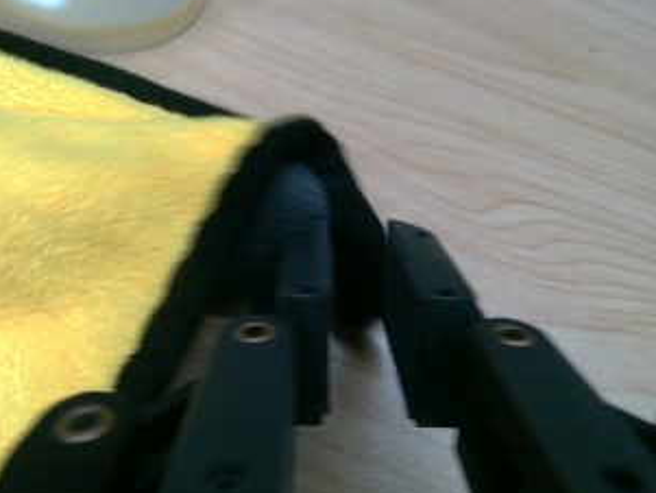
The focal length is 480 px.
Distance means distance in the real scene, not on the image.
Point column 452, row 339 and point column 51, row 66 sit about 4.7 in from each other.
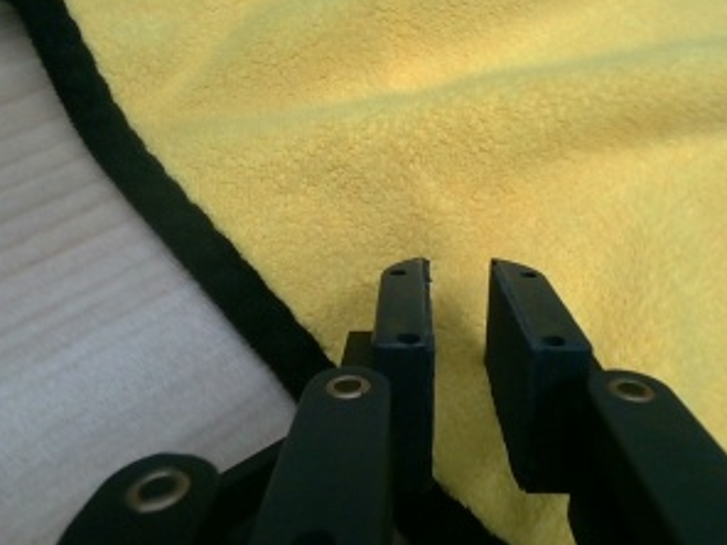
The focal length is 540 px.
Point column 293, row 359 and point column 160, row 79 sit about 2.9 in from each other.
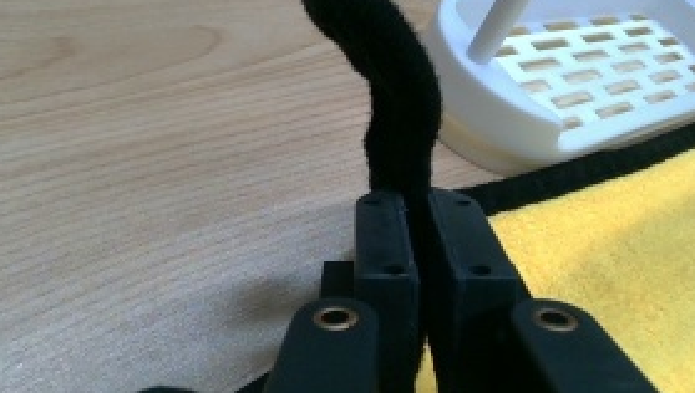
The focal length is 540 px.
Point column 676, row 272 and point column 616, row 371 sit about 4.7 in from each other.
